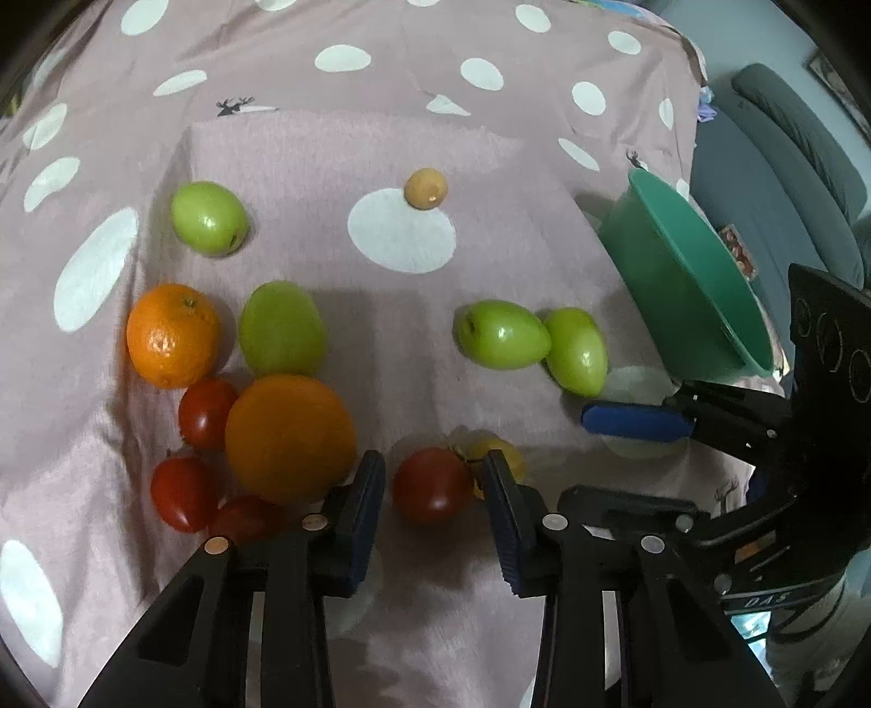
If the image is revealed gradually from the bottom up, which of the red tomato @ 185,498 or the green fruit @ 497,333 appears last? the green fruit
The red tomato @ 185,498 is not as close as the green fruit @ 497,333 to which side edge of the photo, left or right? right
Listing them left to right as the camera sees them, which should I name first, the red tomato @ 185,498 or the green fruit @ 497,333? the red tomato
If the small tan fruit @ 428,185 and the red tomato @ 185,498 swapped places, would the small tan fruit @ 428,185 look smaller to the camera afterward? no
